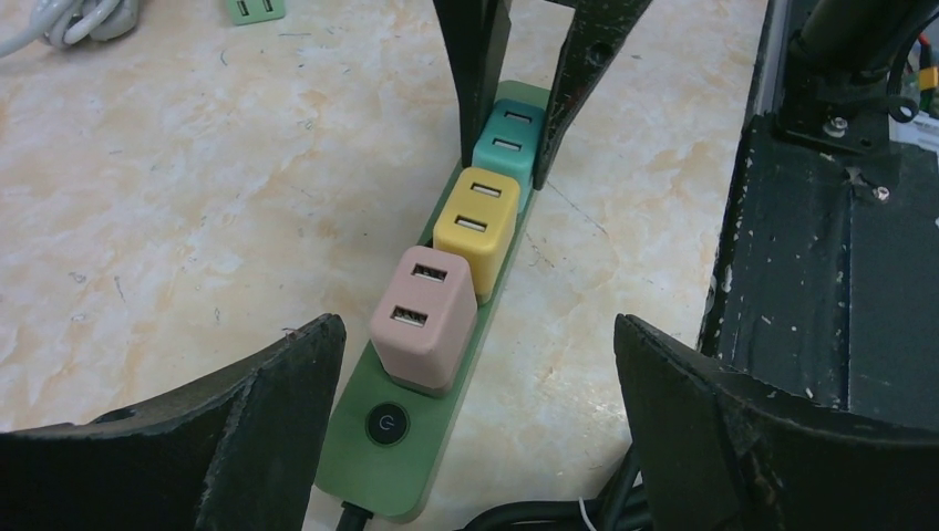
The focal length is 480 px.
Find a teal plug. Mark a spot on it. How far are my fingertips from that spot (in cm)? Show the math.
Where the fingertips would meet: pixel (477, 327), depth ≈ 14.9 cm
Teal plug: pixel (503, 152), depth ≈ 20.0 cm
Forward = object depth - fingertip depth = 20.0 - 14.9 = 5.1 cm
Right of the fingertips ≈ 1.1 cm
Down from the fingertips ≈ -6.7 cm
Distance = √(forward² + right² + down²) = √(5.1² + 1.1² + (-6.7)²) = 8.5 cm
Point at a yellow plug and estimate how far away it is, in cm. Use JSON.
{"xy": [474, 227], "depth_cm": 18.1}
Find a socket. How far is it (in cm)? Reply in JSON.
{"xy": [377, 472], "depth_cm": 17.9}
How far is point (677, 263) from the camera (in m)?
0.27
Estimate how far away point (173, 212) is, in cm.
27.5
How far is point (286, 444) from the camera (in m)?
0.11
